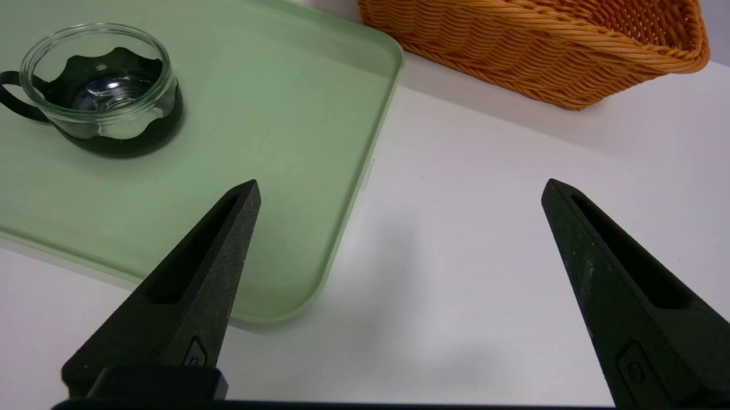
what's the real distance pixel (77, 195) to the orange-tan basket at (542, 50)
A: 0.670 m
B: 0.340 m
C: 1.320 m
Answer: B
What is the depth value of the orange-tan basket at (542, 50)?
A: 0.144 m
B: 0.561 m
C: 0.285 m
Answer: C
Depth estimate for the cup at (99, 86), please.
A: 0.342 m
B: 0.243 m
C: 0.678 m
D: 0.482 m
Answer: B
